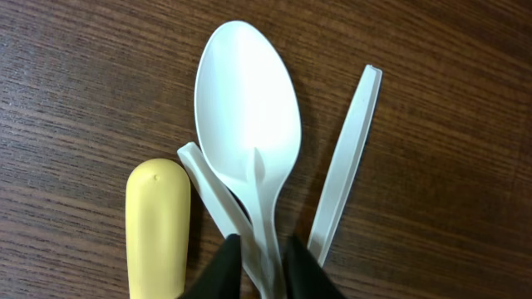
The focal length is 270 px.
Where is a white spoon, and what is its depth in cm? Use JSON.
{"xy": [248, 121], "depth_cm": 10.0}
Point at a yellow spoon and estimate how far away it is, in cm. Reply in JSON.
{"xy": [158, 190], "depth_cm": 9.4}
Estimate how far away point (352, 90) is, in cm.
11.7
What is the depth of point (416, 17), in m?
0.124
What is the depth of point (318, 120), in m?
0.114
